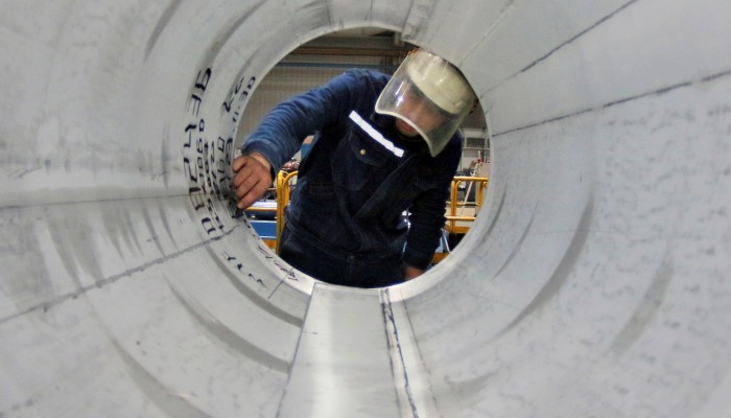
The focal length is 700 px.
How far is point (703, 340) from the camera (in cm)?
94.1
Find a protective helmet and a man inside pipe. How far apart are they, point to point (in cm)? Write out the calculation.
Protective helmet: at (428, 97), depth ~ 183.0 cm
Man inside pipe: at (363, 170), depth ~ 200.0 cm
Offset in the image plane ~ 24.8 cm
Depth offset = 200.0 - 183.0 = 17.0 cm
Total distance = sqrt(offset in the image plane**2 + depth offset**2) = sqrt(24.8**2 + 17.0**2) = 30.1 cm
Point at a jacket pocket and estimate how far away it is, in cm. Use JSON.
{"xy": [357, 162], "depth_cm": 200.2}
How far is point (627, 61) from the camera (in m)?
1.086
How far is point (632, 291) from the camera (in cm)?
103.8
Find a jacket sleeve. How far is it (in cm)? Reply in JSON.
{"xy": [430, 213], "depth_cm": 223.1}
